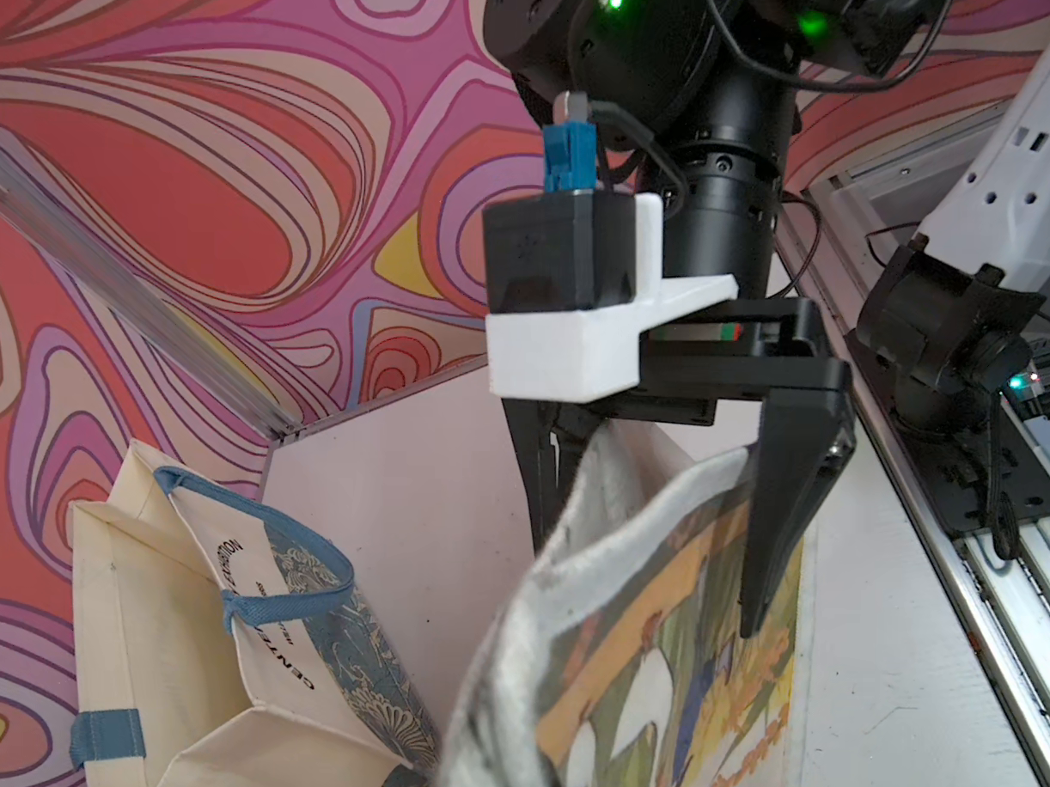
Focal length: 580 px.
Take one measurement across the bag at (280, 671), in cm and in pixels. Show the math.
Physical size ≈ 25.9 cm
Edge pixels: (77, 673), (402, 670)
Apparent size = √((402 - 77)² + (673 - 670)²) = 325 px
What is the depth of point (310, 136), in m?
0.59
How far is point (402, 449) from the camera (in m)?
0.73
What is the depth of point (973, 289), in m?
0.34
